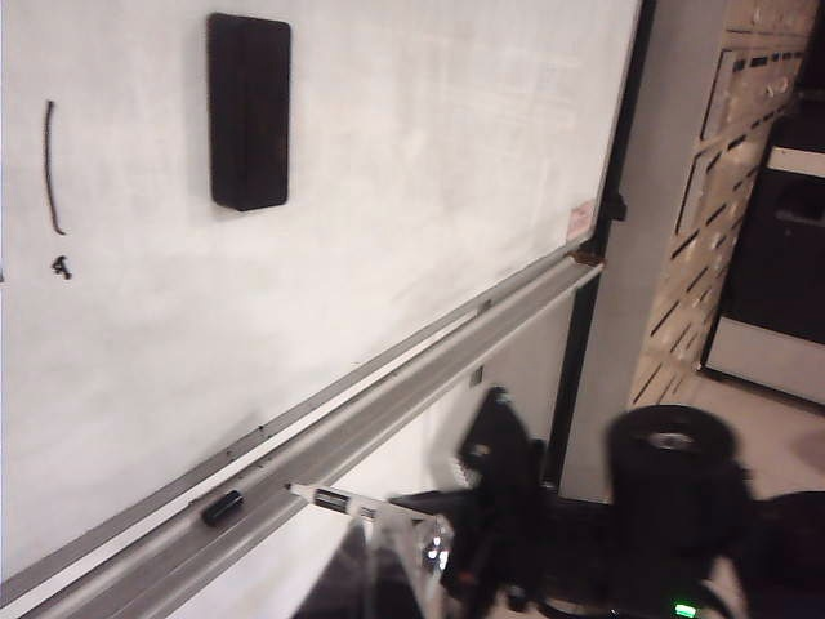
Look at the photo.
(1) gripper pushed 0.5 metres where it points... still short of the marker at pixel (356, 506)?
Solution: no
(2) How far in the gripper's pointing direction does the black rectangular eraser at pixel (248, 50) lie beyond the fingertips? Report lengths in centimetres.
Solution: 34.3 centimetres
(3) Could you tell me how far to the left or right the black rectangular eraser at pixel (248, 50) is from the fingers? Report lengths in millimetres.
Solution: 106 millimetres to the left
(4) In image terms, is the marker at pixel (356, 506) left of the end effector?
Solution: yes
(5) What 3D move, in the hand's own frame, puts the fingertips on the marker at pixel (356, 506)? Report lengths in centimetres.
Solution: 4.0 centimetres to the left; 23.8 centimetres down; 22.7 centimetres forward
